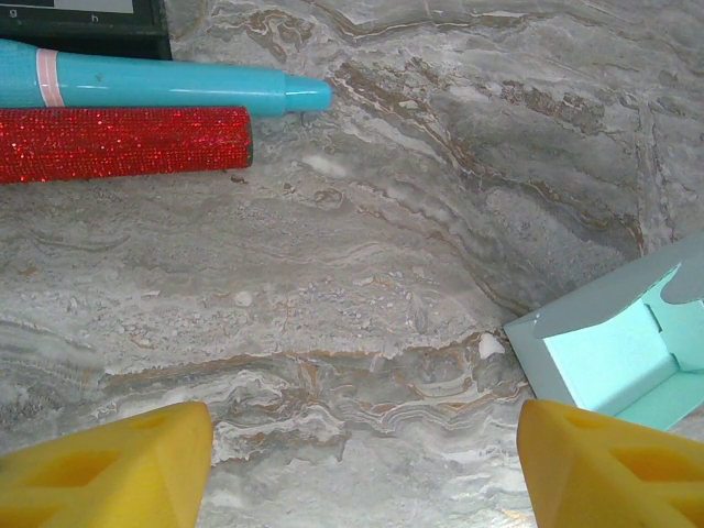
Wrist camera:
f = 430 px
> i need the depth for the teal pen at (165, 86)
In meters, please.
0.263 meters.
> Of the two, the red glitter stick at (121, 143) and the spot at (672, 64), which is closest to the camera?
The red glitter stick at (121, 143).
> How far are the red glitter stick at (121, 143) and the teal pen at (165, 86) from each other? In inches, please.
1.9 inches.
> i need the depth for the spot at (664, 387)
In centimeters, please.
34.7 centimeters.
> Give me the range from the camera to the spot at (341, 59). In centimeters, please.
34.9 centimeters.
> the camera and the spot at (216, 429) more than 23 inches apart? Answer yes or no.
No.
